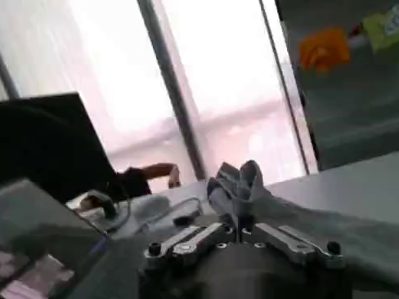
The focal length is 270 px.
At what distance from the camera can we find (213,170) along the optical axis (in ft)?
6.144

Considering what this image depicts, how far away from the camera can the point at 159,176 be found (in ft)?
5.915

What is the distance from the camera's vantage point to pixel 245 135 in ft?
5.777

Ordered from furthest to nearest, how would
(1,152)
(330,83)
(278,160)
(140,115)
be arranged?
1. (140,115)
2. (278,160)
3. (330,83)
4. (1,152)

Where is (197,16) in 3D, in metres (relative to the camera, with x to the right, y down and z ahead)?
(-0.010, -0.831, 1.696)

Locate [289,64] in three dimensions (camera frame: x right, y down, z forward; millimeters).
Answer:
(339, -322, 997)

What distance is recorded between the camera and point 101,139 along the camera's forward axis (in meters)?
2.068

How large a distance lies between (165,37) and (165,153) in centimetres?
77.5

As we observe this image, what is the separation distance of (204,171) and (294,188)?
52.79 inches

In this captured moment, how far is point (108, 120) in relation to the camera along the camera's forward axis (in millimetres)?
2022

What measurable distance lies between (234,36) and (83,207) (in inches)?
51.67

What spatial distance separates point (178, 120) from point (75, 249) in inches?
54.90

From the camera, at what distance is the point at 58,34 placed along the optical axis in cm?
197.4

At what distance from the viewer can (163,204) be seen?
0.746m

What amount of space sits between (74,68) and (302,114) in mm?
1662

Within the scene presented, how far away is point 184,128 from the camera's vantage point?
6.107 feet

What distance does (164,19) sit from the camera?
1.762 m

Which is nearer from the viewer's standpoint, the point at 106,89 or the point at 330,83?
the point at 330,83

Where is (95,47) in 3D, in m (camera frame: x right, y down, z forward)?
(-0.718, -0.705, 1.927)

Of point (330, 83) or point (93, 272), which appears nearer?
point (93, 272)

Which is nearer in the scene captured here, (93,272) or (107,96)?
(93,272)

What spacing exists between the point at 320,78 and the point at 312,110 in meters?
0.176

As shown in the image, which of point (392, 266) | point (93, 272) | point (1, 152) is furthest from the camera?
point (1, 152)
